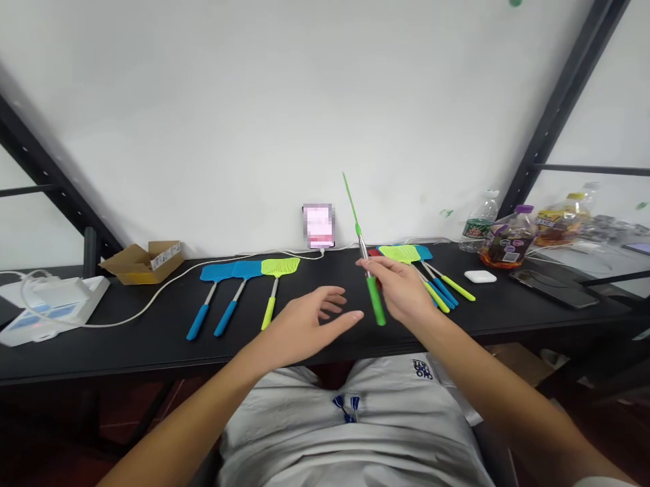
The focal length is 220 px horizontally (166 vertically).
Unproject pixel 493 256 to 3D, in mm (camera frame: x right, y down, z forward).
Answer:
(422, 44, 515)

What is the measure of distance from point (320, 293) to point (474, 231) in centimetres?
53.4

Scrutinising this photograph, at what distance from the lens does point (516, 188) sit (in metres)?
0.59

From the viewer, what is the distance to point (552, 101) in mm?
458

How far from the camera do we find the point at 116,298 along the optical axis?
0.51 metres

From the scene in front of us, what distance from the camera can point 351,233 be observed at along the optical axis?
2.239 ft

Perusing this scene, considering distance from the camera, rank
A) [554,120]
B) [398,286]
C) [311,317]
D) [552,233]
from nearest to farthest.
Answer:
[311,317], [398,286], [554,120], [552,233]

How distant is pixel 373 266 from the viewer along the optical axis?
0.980 ft

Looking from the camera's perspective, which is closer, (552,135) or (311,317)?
(311,317)

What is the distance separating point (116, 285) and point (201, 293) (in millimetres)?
260

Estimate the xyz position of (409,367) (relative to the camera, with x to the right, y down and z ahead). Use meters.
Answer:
(0.174, 0.338, 0.433)

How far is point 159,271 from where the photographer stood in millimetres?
576

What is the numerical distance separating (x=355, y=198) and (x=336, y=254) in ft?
0.74

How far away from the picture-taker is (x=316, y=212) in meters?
0.58

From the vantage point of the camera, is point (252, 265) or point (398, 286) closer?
point (398, 286)

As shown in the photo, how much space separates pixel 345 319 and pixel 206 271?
1.571ft

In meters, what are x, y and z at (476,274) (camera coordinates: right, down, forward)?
(0.350, 0.095, 0.477)

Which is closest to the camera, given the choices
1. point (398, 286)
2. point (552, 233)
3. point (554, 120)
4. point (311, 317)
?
point (311, 317)

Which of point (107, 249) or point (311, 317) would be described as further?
point (107, 249)

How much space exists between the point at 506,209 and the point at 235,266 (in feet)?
2.73

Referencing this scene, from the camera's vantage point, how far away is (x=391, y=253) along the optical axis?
60.0 cm

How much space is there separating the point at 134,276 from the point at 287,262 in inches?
14.28

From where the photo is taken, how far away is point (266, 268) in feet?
1.91
